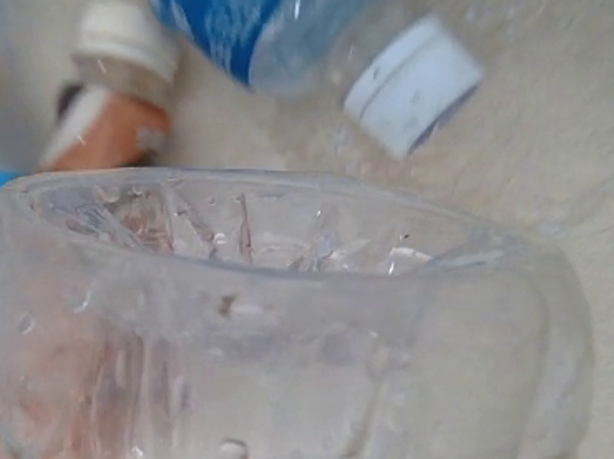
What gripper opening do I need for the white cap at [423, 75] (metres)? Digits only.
0.023
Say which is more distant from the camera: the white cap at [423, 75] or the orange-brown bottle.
orange-brown bottle
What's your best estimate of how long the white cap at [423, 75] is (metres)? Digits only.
0.032
